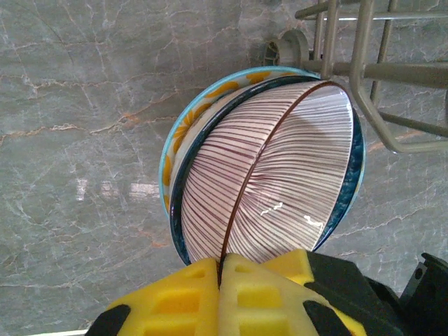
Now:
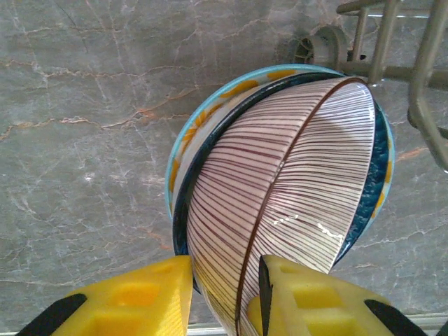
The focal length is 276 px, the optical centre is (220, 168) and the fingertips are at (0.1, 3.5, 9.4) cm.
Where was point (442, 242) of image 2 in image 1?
[419, 226]
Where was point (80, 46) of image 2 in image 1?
[66, 58]
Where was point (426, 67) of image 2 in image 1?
[361, 61]
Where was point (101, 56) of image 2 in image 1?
[86, 67]
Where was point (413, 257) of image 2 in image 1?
[394, 243]
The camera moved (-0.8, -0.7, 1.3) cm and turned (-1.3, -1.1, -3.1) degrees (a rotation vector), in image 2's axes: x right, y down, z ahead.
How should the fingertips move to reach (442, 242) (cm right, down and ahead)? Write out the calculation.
Same point in image 1: (419, 226)
Lens distortion: small
Corrected for the turn = (419, 226) rotated by (1.3, 1.1, 3.1) degrees = (423, 231)
Disparity in x = 423 - 442 = -19 px
Pixels from centre = 423 - 220 = 203 px
Depth = (focal length × move right - pixels from centre × move ahead) / disparity = (276 × (-0.8) - 203 × 1.3) / (-19) = (-220.8 - 263.9) / (-19) = -484.7 / (-19) = 25.5 cm
Right of the camera ≈ 20.7 cm
Down from the camera ≈ 6.9 cm
Offset = (right, down, depth) - fingertips = (20.7, 6.9, 25.5) - (0.1, 3.5, 9.4) = (20.6, 3.4, 16.1) cm
If I closed now, would that point be between the fingertips? no
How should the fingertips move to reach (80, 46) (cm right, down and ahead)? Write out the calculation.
Same point in image 1: (66, 58)
Lens distortion: small
Corrected for the turn = (66, 58) rotated by (1.3, 1.1, 3.1) degrees = (78, 44)
Disparity in x = 78 - 80 = -2 px, too small to triangulate
Estimated depth ≈ 14.8 cm
Right of the camera = (x - centre x) × depth / focal length = (80 - 220) × 14.8 / 276 = -7.5 cm
Down from the camera = (y - centre y) × depth / focal length = (46 - 168) × 14.8 / 276 = -6.5 cm
Offset = (right, down, depth) - fingertips = (-7.5, -6.5, 14.8) - (0.1, 3.5, 9.4) = (-7.6, -10.0, 5.4) cm
If I closed now, would that point be between the fingertips? no
